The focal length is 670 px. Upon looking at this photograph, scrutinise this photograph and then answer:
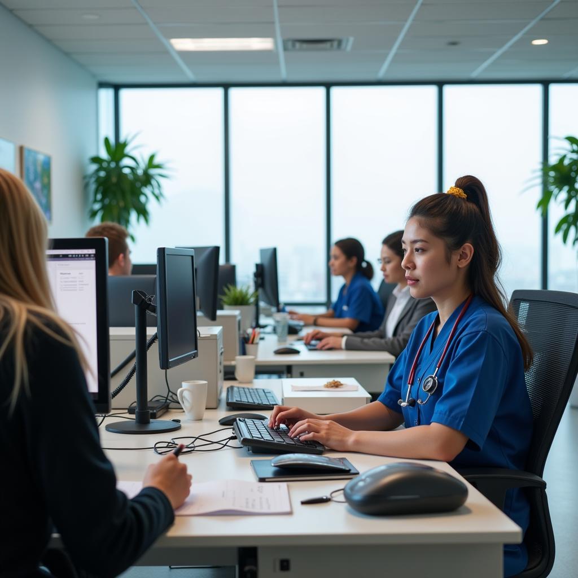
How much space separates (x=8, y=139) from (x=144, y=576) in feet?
11.2

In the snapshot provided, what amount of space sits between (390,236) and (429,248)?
223 cm

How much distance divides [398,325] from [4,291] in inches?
113

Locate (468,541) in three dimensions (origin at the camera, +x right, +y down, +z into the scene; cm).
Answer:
(29, 41, 109)

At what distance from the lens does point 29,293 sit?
0.96m

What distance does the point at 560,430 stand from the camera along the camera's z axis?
4.43 metres

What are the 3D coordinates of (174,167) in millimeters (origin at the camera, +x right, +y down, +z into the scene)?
(-1169, -1232, 6828)

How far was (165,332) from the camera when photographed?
1745 millimetres

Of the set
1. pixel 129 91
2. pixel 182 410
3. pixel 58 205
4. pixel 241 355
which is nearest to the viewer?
pixel 182 410

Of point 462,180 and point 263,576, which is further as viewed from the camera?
point 462,180

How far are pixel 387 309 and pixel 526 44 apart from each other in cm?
290

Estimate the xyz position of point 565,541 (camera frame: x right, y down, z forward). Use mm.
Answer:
(1106, 1008, 2686)

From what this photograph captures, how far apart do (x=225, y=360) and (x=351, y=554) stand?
185 cm

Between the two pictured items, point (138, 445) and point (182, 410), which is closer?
point (138, 445)

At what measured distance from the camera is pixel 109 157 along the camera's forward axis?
6.26 meters

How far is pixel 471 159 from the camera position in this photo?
683cm

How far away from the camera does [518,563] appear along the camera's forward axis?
1489 millimetres

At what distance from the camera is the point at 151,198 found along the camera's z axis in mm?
6809

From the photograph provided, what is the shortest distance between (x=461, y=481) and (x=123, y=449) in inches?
31.8

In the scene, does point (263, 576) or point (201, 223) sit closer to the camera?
point (263, 576)

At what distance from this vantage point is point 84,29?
5172 millimetres

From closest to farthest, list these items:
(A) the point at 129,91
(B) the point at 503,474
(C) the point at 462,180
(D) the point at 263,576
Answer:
(D) the point at 263,576
(B) the point at 503,474
(C) the point at 462,180
(A) the point at 129,91

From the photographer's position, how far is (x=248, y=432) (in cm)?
160
